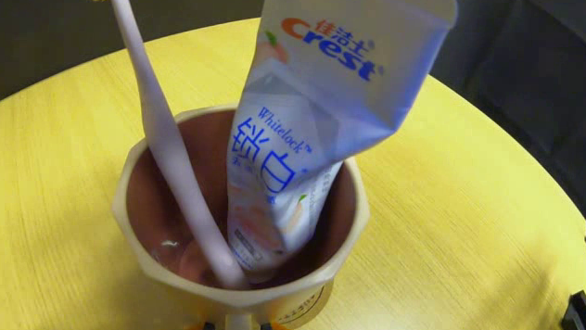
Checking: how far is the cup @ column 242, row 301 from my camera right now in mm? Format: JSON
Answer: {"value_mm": 81}
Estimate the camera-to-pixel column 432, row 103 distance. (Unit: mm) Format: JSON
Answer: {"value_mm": 369}
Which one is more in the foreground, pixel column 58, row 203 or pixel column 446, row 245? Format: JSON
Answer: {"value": "pixel column 58, row 203"}
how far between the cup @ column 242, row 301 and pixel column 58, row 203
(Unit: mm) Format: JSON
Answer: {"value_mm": 203}
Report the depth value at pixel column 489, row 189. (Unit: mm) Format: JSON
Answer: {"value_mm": 277}
